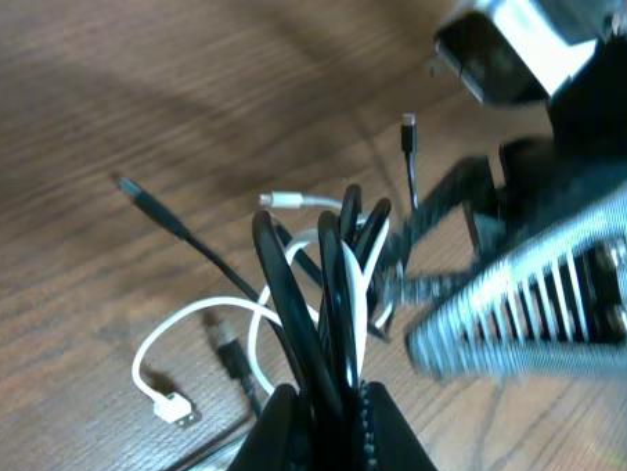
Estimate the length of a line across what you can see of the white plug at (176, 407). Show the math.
Physical span: about 1.8 cm
Edges: (159, 416), (190, 402)
Apparent span = sqrt((190 - 159)^2 + (416 - 402)^2) = 34 px
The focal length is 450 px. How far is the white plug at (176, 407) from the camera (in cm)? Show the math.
Depth = focal length * physical span / apparent span = 450 * 1.8 / 34 = 23.8 cm
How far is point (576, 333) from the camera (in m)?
0.14
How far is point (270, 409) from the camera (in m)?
0.08
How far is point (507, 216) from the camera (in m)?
0.20
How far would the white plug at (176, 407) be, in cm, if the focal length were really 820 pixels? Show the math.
Depth = focal length * physical span / apparent span = 820 * 1.8 / 34 = 43.4 cm
